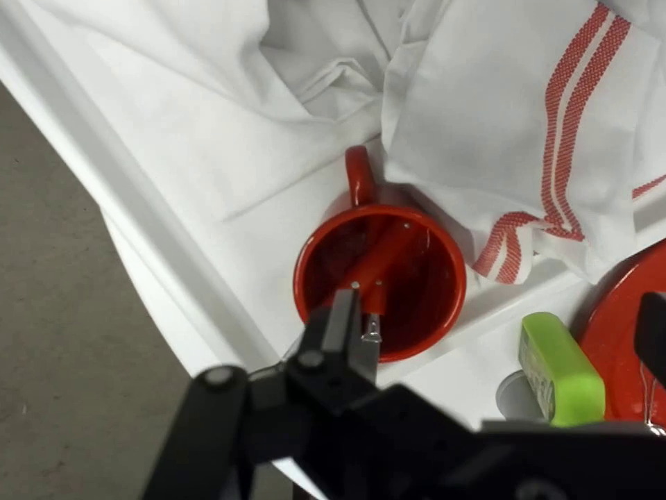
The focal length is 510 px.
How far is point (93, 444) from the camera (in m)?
1.294
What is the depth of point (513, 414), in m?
0.376
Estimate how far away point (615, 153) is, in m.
0.264
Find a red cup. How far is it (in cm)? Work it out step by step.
Position in the image: (382, 247)
Edges: (319, 226), (463, 299)
Span in the image = sqrt((463 - 319)^2 + (299 - 226)^2) = 161 px
Real span ≈ 8.4 cm
Depth = focal length * real span / span in the image = 510 * 8.4 / 161 = 26.6 cm
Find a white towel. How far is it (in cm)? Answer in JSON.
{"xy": [530, 137], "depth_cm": 24.1}
